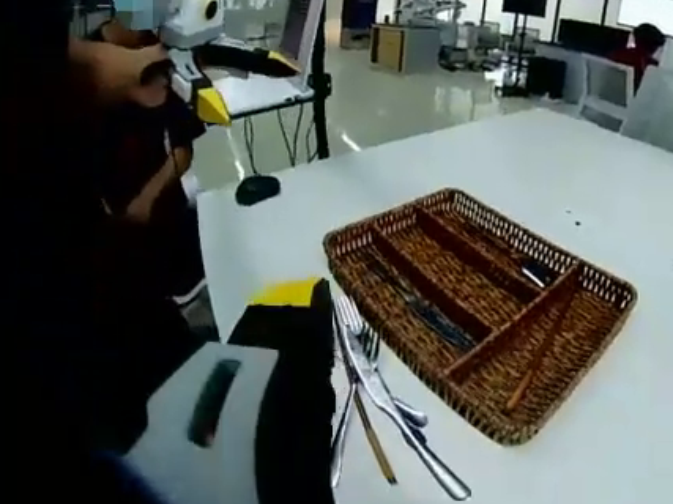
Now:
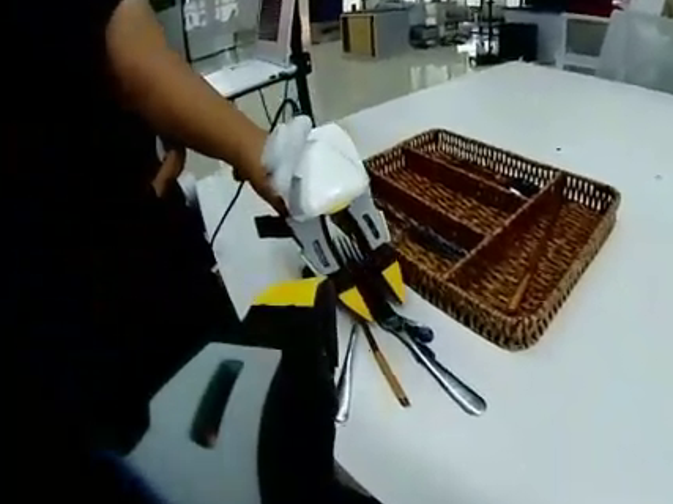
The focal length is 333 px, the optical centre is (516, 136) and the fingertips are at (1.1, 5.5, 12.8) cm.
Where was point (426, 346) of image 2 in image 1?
[419, 431]
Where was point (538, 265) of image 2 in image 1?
[542, 360]
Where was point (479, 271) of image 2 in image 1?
[481, 361]
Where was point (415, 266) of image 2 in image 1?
[415, 356]
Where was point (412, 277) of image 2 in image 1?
[411, 363]
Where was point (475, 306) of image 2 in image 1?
[473, 407]
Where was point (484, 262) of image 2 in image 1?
[488, 353]
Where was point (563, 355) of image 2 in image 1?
[560, 454]
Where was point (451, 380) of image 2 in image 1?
[440, 467]
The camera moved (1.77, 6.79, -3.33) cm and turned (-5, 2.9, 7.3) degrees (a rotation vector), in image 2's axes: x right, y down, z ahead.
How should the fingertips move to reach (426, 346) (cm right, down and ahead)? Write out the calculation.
In image 1: (419, 431)
Lens distortion: too large to triangulate
Depth ≈ 25.7 cm
Right of the camera ≈ -8.3 cm
Down from the camera ≈ 19.6 cm
Offset = (right, down, depth) - fingertips = (-8.3, 19.6, 25.7) - (1.1, 5.5, 12.8) = (-9.4, 14.1, 12.9) cm
Is that point where the fingertips would close? no
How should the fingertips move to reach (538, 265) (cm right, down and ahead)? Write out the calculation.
In image 1: (542, 360)
Lens distortion: too large to triangulate
Depth ≈ 36.7 cm
Right of the camera ≈ 2.6 cm
Down from the camera ≈ 15.0 cm
Offset = (right, down, depth) - fingertips = (2.6, 15.0, 36.7) - (1.1, 5.5, 12.8) = (1.5, 9.5, 23.9) cm
Is that point where the fingertips would close? no
